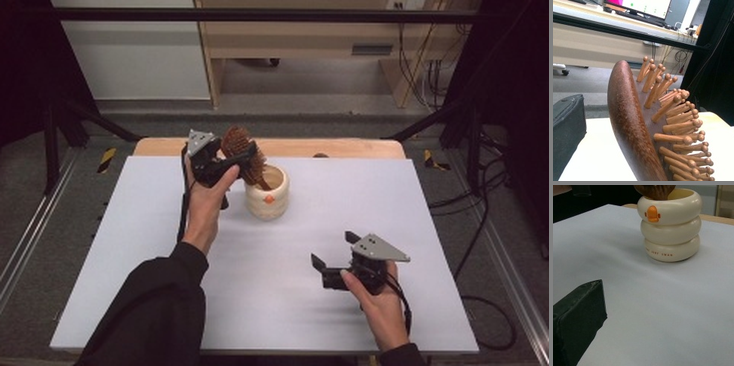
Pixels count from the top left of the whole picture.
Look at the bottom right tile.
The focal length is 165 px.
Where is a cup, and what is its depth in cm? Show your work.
Position in the image: (670, 225)
Edges: (640, 230), (701, 220)
Size in the image = sqrt((701 - 640)**2 + (230 - 220)**2) = 62 px
Actual size ~ 9.9 cm
Distance from the camera = focal length * actual size / size in the image = 165 * 9.9 / 62 = 26.3 cm
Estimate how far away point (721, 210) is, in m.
1.467
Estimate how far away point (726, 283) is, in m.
0.232
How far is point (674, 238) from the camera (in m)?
0.250
